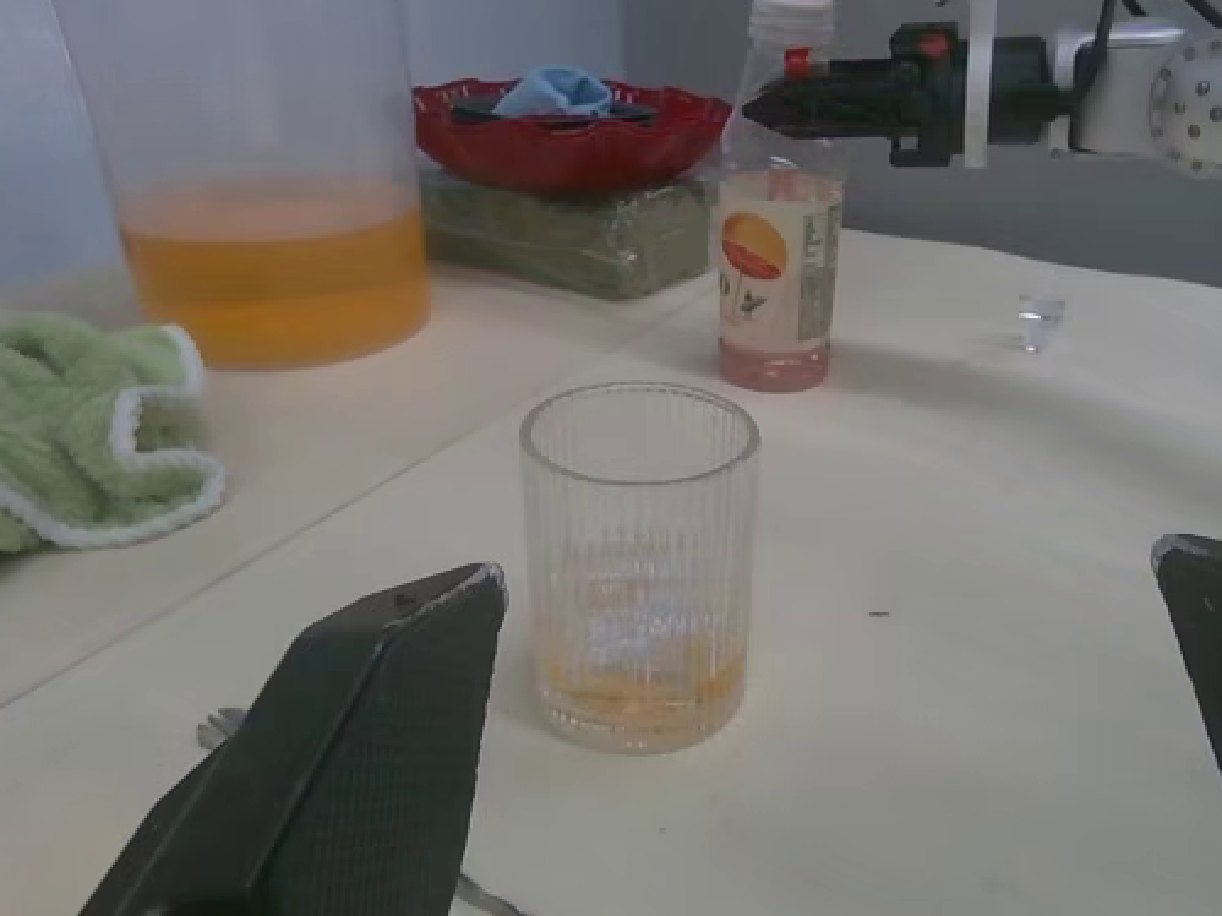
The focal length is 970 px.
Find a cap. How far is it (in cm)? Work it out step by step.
Location: (784, 18)
Endpoints: (753, 16), (833, 21)
Size in pixels = sqrt((833 - 753)**2 + (21 - 16)**2) = 80 px
Real size ~ 4.0 cm
Depth = focal length * real size / size in pixels = 970 * 4.0 / 80 = 48.5 cm
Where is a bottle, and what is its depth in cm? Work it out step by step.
Location: (779, 194)
Endpoints: (720, 187), (840, 196)
Size in pixels = sqrt((840 - 720)**2 + (196 - 187)**2) = 120 px
Real size ~ 6.3 cm
Depth = focal length * real size / size in pixels = 970 * 6.3 / 120 = 50.9 cm
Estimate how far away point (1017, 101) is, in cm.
43.8
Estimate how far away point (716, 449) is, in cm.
30.1
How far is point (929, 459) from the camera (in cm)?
46.9
